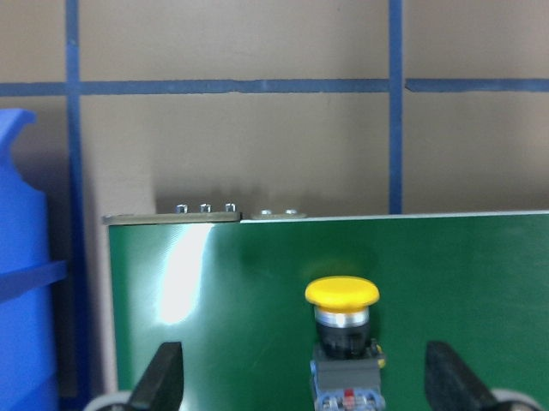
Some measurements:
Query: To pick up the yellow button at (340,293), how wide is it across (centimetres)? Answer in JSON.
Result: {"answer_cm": 2.1}
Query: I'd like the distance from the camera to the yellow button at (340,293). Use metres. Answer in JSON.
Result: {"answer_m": 0.224}
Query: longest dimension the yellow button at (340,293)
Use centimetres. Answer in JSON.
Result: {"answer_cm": 4.2}
